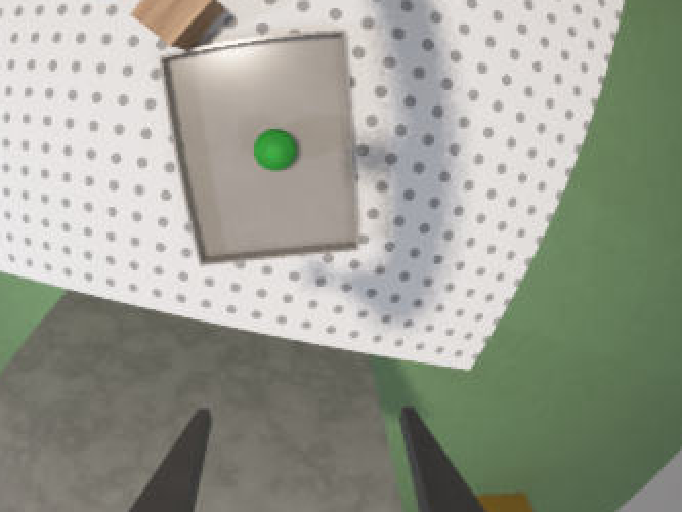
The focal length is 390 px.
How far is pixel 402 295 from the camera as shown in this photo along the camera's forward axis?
1.503ft

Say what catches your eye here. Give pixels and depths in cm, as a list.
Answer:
- ball (275,150): 32.8 cm
- tray (226,130): 35.1 cm
- block (177,9): 25.0 cm

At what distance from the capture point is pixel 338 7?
314 millimetres

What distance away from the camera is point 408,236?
42.5cm

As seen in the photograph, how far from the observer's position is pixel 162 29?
256mm

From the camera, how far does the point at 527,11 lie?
1.065 feet

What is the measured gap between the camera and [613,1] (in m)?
0.32

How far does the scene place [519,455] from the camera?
2007 millimetres

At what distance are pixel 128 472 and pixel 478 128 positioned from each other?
682mm

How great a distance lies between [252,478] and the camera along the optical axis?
562 millimetres

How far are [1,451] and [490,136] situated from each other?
0.83 meters

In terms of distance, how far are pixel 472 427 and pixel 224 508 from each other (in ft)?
5.37

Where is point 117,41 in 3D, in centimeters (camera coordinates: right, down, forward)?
(-21.1, -21.6, 29.8)

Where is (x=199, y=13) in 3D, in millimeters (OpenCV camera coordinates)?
(-107, -197, 255)
